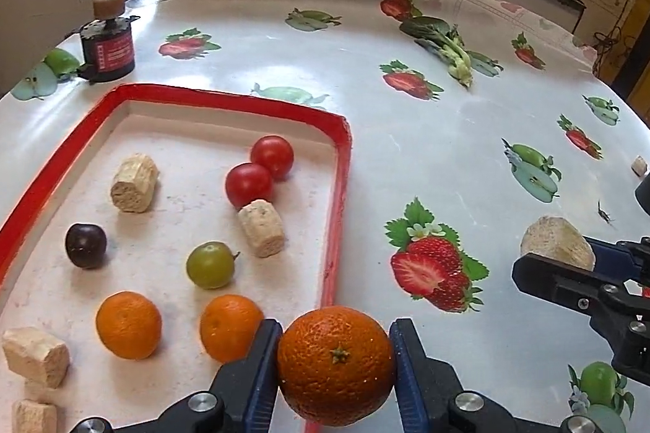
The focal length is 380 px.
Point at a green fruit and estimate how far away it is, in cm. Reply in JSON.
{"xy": [210, 265], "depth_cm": 19.7}
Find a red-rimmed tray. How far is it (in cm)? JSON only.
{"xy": [197, 133], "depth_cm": 28.9}
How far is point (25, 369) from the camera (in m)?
0.133
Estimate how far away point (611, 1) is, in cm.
99.3
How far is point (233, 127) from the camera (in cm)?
30.0
